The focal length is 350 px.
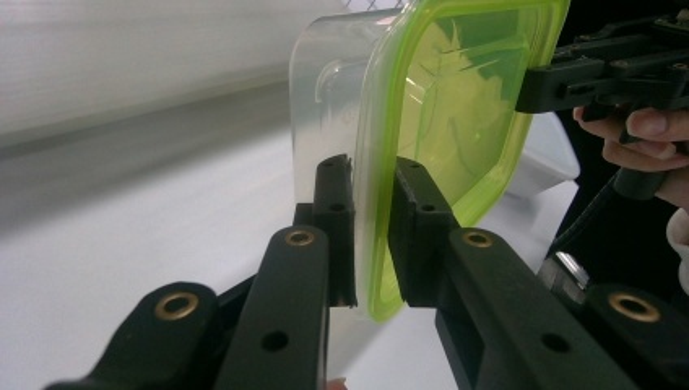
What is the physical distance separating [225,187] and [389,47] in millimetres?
173

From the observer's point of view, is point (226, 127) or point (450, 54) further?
point (226, 127)

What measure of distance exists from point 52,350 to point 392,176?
16.7 centimetres

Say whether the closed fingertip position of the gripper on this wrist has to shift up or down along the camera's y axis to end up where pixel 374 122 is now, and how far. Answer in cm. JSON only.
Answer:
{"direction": "up", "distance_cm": 2.1}

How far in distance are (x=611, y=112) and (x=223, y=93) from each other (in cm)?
26.1

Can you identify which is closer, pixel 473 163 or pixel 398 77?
pixel 398 77

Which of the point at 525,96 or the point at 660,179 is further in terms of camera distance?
the point at 660,179

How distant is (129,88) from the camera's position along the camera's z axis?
0.216 metres

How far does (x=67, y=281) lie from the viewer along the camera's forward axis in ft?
0.547

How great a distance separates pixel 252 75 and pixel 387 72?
21.5 centimetres

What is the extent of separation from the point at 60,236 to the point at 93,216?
17mm

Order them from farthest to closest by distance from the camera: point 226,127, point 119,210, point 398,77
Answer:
point 226,127 > point 119,210 > point 398,77

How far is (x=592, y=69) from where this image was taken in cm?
17.1

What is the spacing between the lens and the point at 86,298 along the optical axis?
16.7cm

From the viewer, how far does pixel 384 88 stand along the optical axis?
0.091 m

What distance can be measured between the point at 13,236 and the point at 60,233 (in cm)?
1.7

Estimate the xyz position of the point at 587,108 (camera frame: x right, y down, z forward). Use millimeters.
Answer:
(151, -54, 217)

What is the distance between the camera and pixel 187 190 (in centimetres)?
21.8

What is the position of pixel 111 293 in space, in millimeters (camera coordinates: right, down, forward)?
(-116, 49, 173)

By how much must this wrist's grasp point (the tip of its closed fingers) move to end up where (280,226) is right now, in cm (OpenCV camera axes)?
(-5.4, 1.9, 12.8)

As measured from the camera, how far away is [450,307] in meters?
0.079

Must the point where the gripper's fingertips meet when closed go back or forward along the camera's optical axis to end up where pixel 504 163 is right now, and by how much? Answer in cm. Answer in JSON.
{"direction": "forward", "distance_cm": 9.9}

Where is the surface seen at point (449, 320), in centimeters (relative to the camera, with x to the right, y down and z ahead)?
(2.4, 2.8, 7.9)

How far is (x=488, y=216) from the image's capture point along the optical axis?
1.209 ft

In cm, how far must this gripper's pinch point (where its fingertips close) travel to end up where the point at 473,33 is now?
10.5

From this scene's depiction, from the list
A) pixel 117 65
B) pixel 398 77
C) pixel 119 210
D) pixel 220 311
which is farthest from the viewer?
pixel 117 65

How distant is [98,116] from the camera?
20.0 cm
